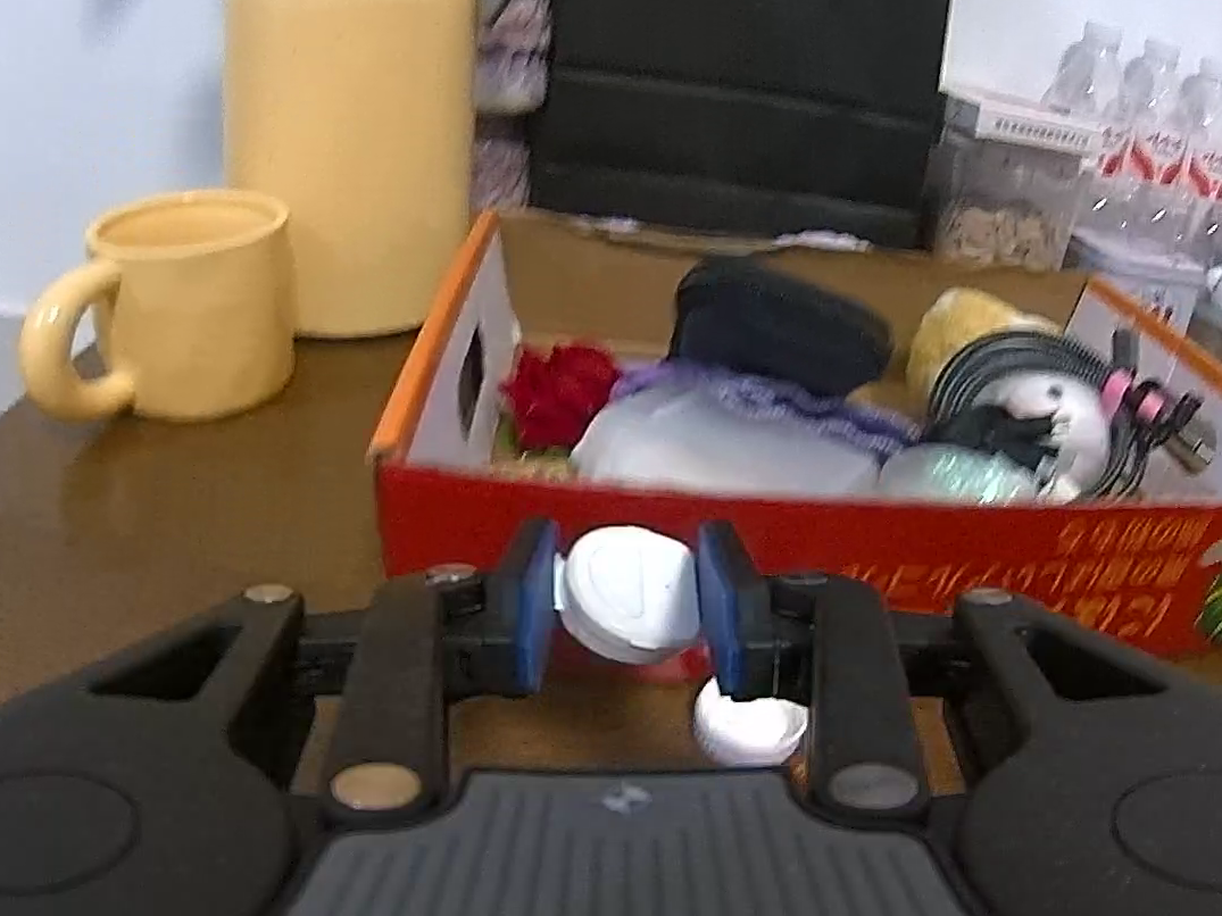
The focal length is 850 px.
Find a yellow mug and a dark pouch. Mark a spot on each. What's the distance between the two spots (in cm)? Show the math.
Yellow mug: at (186, 275), depth ≈ 30.2 cm
Dark pouch: at (749, 316), depth ≈ 25.7 cm
Difference across the image ≈ 21.2 cm
Depth difference = 30.2 − 25.7 = 4.5 cm
Distance = √(difference across the image² + depth difference²) = √(21.2² + 4.5²) = 21.7 cm
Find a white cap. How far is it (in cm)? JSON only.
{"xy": [629, 583], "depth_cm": 14.0}
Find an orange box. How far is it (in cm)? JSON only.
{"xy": [1135, 568], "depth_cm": 21.2}
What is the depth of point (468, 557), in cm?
20.1
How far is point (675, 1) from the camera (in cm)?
50.5
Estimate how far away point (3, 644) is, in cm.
19.2
